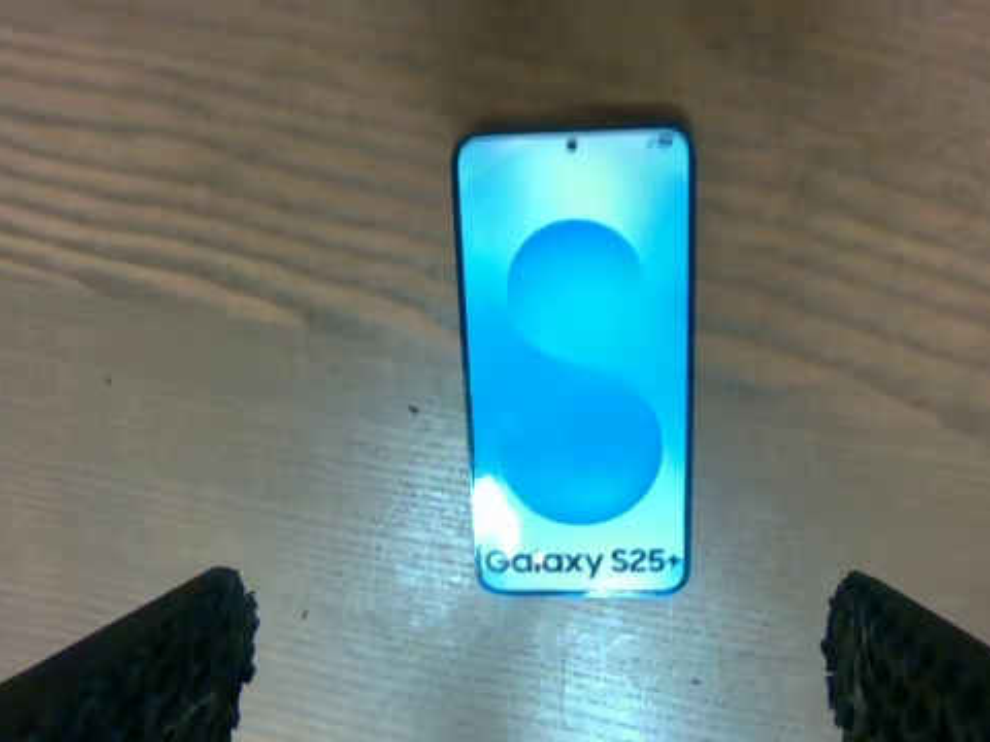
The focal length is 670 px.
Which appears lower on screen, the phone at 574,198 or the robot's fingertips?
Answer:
the robot's fingertips
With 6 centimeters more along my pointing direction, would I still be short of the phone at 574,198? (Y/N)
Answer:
Y
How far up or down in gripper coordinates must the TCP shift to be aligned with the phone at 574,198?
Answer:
2.9 centimeters up
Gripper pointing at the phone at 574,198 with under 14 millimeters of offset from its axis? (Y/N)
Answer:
N
